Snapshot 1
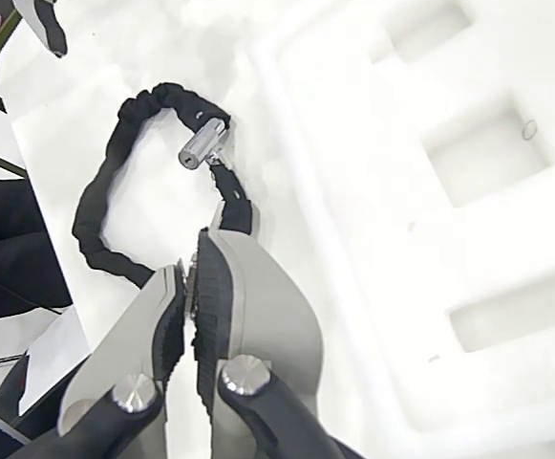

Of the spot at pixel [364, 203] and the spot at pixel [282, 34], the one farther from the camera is the spot at pixel [282, 34].
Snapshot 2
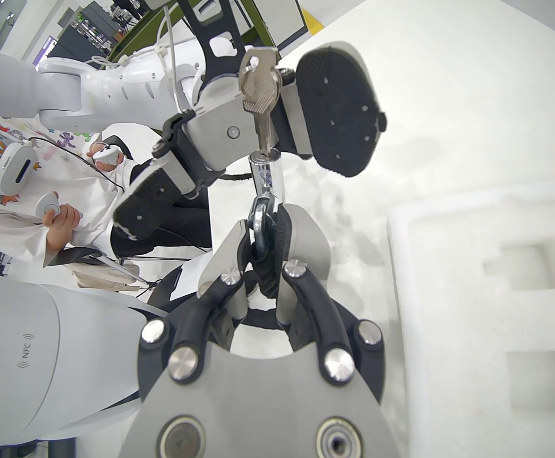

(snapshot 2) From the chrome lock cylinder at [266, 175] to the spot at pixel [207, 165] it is 1.9 inches.
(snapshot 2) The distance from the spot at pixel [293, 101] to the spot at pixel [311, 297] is 3.9 inches.
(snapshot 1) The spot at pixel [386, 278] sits 10.3 inches from the camera.
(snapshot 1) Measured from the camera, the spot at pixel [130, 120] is 17.1 inches away.
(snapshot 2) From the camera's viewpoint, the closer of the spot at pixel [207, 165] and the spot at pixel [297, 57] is the spot at pixel [207, 165].
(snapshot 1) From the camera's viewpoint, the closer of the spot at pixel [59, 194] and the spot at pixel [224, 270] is the spot at pixel [224, 270].
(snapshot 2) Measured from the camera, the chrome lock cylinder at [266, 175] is 4.9 inches away.
